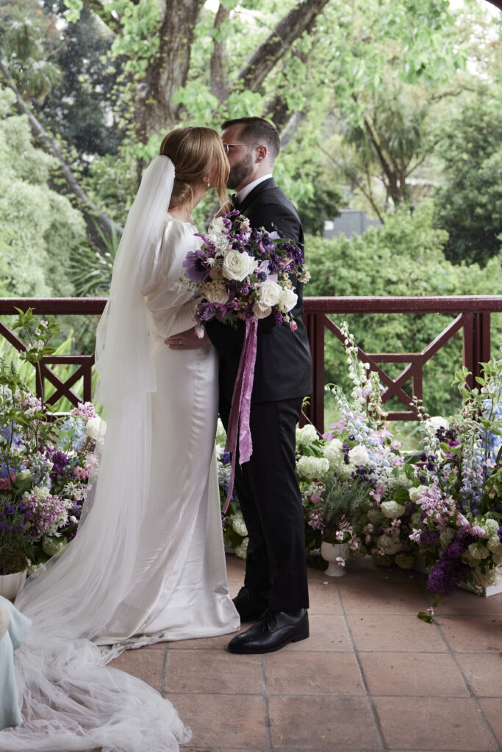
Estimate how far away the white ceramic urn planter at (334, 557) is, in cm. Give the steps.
Endpoints: (334, 543), (334, 577)
Physical size ≈ 14.3 cm
Size in the image = 577 − 543 = 34 px
Focal length ≈ 840 px
Distance from the camera = focal length × physical size ÷ size in the image = 840 × 14.3 ÷ 34 = 353.3 cm
